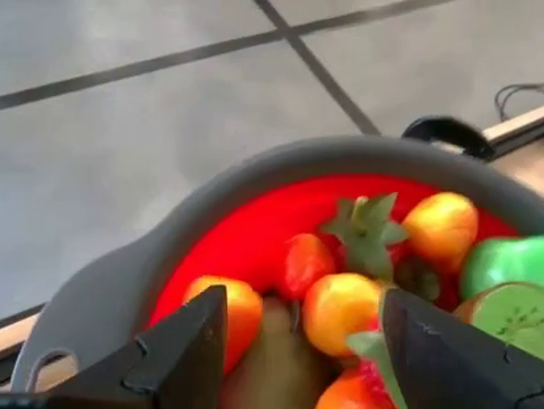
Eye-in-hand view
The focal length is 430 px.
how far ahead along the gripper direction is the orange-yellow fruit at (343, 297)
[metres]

Around 0.040 m forward.

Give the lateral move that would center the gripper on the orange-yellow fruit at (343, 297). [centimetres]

Just about 1.8 cm to the right.

